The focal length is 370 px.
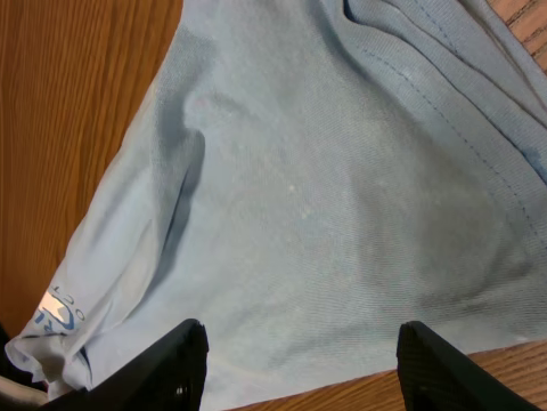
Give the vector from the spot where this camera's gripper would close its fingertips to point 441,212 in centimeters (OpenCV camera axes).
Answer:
(5.6, -3.2, 3.8)

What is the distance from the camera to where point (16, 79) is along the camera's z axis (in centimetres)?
29.9

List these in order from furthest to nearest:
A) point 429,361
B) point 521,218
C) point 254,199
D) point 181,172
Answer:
point 181,172 > point 254,199 > point 521,218 > point 429,361

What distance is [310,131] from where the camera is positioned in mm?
155

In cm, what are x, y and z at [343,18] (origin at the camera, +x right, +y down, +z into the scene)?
(2.5, -6.7, 13.0)

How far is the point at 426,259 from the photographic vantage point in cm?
14.3

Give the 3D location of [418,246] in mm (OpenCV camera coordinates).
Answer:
(58, 16, 143)

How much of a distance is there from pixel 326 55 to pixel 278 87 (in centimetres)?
2.6

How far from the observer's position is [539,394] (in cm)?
13.3

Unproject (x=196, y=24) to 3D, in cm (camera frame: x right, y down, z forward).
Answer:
(-3.5, -8.3, 17.2)

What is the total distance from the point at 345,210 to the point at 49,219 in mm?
315

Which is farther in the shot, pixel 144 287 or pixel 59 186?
pixel 59 186

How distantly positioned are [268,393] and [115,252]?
14.7 cm

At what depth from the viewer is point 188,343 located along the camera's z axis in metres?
0.084

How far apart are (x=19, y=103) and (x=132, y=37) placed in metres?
0.169

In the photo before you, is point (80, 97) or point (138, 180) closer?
point (138, 180)

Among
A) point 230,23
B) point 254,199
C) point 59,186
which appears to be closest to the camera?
point 230,23

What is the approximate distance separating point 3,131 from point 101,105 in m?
0.172

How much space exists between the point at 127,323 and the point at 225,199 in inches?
7.61

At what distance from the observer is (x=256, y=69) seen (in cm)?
16.1

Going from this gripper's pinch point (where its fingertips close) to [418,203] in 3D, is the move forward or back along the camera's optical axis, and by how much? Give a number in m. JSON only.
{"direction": "forward", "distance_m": 0.042}

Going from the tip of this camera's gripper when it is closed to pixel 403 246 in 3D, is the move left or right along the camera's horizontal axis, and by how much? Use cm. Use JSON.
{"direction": "right", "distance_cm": 4.6}

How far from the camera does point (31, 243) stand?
414mm

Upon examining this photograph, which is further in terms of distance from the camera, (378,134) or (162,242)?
(162,242)

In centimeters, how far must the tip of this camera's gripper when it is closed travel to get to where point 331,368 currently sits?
11.9

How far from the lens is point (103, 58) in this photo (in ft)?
0.736

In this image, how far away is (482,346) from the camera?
14.1cm
